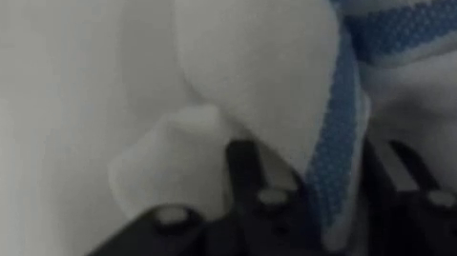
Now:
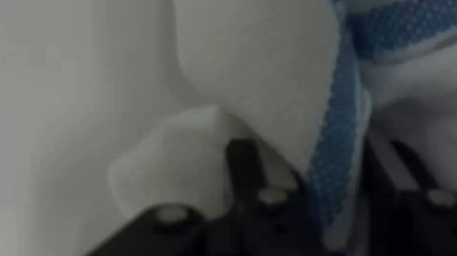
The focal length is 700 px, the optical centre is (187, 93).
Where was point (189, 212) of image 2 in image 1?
on the gripper
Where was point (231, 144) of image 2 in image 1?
on the gripper
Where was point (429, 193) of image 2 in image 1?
on the gripper
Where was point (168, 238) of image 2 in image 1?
on the gripper
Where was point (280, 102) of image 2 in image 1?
moved
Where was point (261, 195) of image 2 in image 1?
on the gripper
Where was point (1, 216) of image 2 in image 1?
out of view
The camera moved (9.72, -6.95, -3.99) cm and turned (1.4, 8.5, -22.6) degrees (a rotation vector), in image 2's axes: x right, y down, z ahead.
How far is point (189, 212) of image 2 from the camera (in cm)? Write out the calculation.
Match in image 1: it moves with the camera, so can't triangulate
Depth ≈ 12.1 cm
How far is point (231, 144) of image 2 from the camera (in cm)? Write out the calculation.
Match in image 1: it moves with the camera, so can't triangulate
Depth ≈ 15.7 cm
